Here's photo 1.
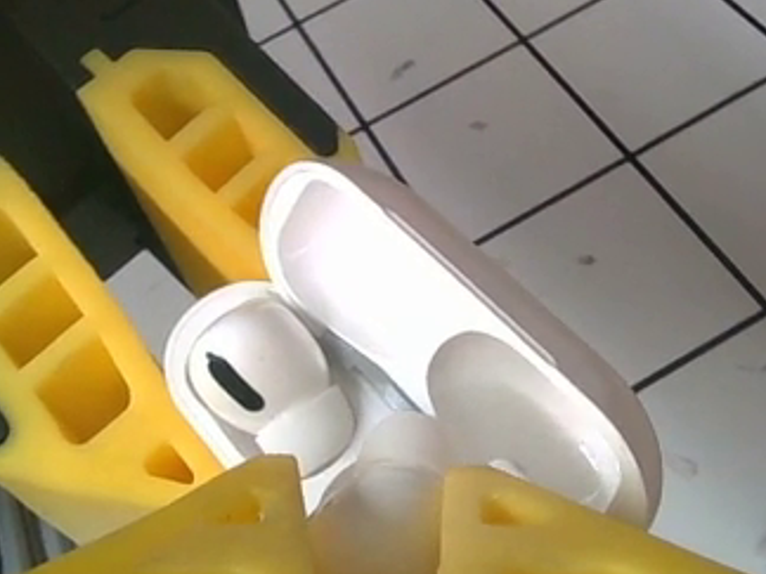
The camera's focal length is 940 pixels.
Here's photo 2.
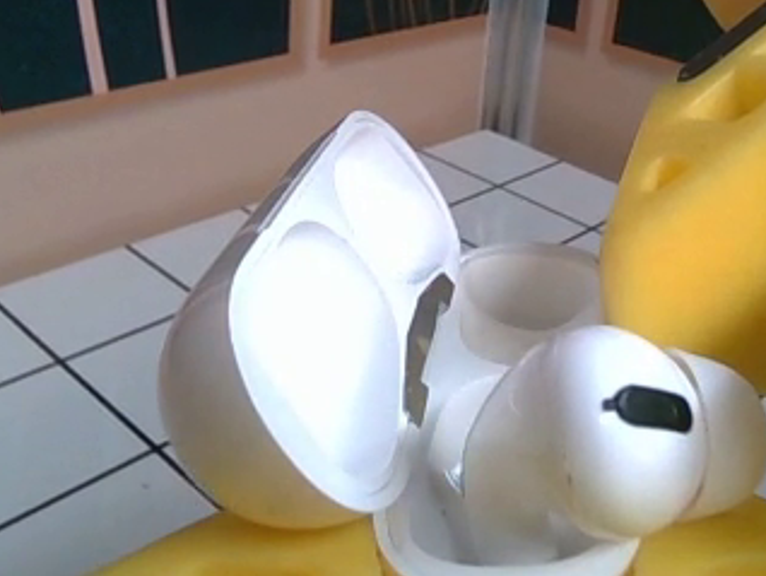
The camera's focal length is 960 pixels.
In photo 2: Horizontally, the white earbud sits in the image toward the right.
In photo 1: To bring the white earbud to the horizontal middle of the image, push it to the right.
